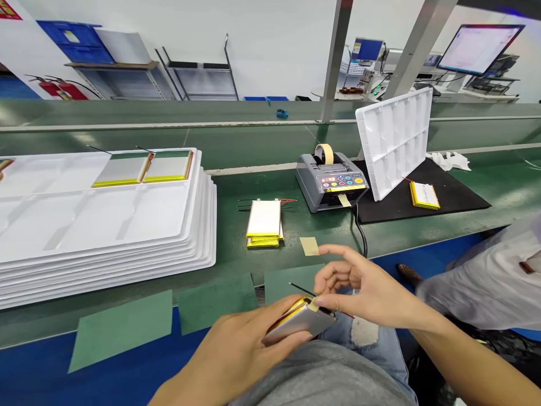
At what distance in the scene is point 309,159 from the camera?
1.319ft

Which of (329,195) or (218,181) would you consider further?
(218,181)

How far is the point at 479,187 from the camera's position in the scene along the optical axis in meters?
0.472

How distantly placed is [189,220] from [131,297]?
209 mm

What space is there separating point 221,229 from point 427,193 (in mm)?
573

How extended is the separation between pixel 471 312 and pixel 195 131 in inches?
46.76

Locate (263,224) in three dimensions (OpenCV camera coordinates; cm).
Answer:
(-1.1, 5.8, 37.2)

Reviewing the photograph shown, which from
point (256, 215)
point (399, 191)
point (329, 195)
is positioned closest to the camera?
point (329, 195)

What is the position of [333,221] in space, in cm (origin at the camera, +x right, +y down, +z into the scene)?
(15.8, 6.3, 42.2)

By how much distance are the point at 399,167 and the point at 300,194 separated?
0.329m

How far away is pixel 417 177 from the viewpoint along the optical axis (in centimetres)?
50.8

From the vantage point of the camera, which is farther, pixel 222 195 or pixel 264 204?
pixel 222 195

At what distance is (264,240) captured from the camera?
1.219 ft

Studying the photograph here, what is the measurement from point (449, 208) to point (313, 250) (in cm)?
50.0

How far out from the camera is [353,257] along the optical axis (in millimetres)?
189

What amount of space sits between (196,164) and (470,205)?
2.481 feet

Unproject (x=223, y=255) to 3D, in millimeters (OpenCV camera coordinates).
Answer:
(-91, 141, 388)

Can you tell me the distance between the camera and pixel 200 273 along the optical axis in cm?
37.0

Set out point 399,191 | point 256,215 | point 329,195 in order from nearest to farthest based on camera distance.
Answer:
point 329,195, point 256,215, point 399,191

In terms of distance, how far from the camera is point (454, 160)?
57.1 centimetres

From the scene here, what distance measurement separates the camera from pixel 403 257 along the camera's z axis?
1.124 m

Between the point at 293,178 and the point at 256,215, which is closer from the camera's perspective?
the point at 256,215

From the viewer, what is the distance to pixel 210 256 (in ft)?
1.243
